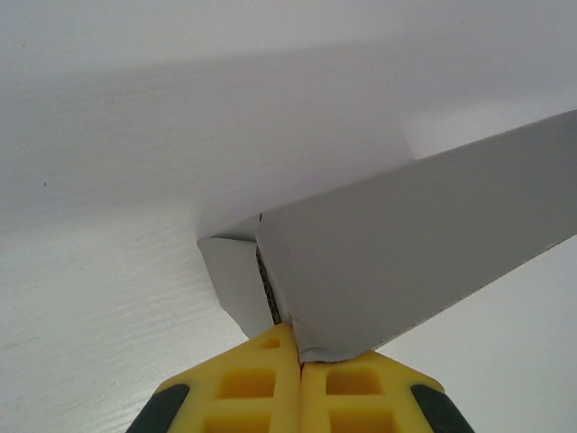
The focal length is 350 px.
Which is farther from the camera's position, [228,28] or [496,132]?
[496,132]

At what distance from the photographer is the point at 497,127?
27.2 centimetres

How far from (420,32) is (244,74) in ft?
0.444

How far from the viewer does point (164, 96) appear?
0.577 ft

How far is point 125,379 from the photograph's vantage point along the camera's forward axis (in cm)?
16.8

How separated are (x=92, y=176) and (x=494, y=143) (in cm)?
17.1

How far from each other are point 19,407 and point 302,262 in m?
0.151

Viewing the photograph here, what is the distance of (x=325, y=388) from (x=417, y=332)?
19.6 cm

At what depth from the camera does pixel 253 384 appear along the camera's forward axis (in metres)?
0.072

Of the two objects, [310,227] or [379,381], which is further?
[310,227]

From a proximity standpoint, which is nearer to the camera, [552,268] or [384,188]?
[384,188]

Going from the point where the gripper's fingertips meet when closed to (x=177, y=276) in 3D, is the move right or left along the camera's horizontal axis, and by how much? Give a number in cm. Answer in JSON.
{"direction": "left", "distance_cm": 5.6}

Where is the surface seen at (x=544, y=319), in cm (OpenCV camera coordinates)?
(21.4, 8.5, 28.9)

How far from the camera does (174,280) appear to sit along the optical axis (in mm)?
177

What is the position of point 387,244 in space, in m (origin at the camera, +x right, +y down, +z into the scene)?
(0.028, 0.008, 0.097)

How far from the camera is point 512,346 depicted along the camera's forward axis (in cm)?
27.4

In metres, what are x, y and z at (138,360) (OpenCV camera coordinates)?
(-0.071, 0.070, 0.170)

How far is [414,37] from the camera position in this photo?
0.240 m

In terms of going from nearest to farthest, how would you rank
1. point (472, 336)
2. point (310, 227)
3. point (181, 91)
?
point (310, 227)
point (181, 91)
point (472, 336)

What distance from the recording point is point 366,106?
22.4 centimetres

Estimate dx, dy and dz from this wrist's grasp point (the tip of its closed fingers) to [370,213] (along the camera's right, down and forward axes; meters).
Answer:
(0.023, -0.035, 0.010)

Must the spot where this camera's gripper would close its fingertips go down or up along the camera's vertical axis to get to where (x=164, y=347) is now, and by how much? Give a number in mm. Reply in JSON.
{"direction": "down", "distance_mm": 31}

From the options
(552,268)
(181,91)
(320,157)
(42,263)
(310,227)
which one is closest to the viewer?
(310,227)

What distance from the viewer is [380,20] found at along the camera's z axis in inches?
9.02

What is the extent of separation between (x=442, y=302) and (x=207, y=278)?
12.5 cm

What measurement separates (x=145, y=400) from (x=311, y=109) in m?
0.178

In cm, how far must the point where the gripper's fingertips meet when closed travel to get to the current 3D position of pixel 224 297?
8.2
